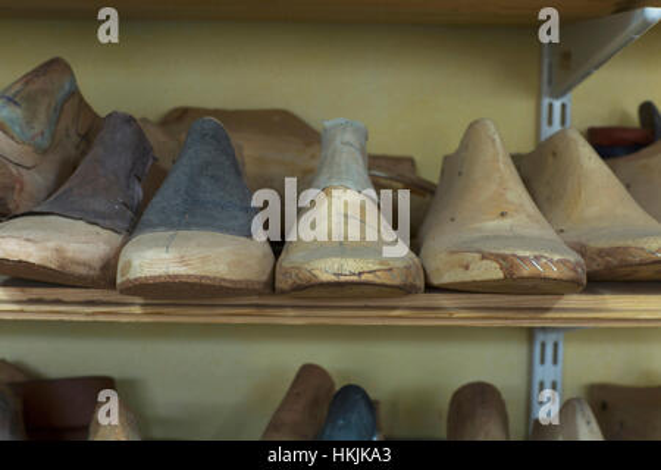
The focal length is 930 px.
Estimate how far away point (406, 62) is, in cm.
74.7
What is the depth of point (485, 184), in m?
0.581
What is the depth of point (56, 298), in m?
0.528
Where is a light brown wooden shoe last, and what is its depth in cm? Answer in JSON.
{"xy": [492, 226], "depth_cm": 55.0}
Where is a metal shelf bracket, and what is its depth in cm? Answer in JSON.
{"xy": [545, 367], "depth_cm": 75.7}
